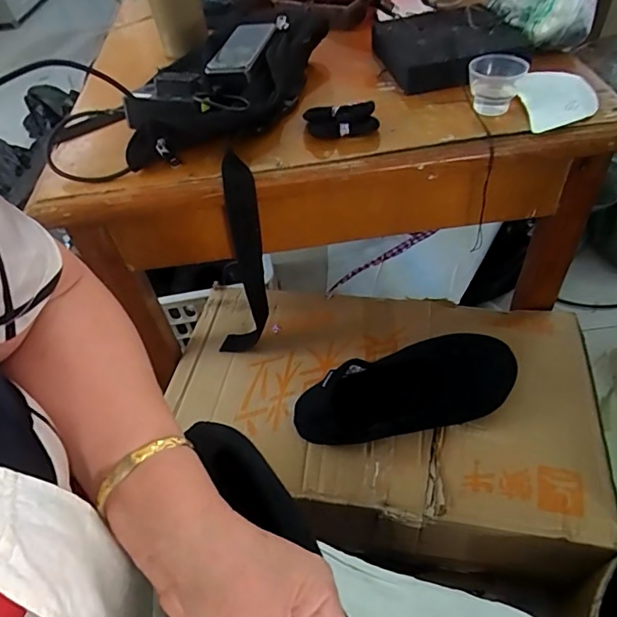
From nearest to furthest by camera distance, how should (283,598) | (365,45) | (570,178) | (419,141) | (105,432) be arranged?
(283,598), (105,432), (419,141), (570,178), (365,45)

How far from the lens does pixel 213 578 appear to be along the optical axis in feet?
0.758

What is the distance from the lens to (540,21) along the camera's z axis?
0.566 metres

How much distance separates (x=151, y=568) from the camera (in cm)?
26.1

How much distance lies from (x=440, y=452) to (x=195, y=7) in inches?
25.30

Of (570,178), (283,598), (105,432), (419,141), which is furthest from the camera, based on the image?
(570,178)

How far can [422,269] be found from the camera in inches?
37.74

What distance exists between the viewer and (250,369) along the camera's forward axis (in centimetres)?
66.2

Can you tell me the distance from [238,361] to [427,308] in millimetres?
280

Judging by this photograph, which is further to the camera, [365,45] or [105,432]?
[365,45]

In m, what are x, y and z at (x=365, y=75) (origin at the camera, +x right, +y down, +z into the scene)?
(0.070, -0.283, 0.591)

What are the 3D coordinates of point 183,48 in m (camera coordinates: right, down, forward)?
(-0.169, -0.351, 0.663)

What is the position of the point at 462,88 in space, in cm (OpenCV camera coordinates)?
(16.7, -23.8, 52.7)

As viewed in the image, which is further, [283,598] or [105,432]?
[105,432]

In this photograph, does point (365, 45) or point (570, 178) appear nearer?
point (570, 178)

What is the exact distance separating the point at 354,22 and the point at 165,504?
0.631 metres

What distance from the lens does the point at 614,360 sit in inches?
37.32

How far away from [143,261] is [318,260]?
25.13 inches

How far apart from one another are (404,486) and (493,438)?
118 millimetres

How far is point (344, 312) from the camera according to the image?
2.320ft

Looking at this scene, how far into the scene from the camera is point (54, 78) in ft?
6.333

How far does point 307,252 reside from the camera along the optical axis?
117.8 cm

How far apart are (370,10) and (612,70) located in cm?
47.9
